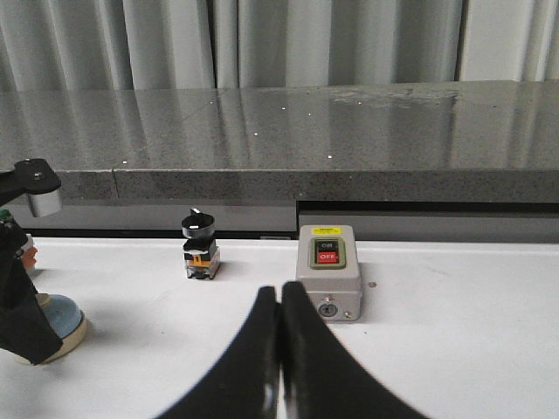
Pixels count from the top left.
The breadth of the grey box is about 0.06 m.
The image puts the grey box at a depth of 0.38 m.
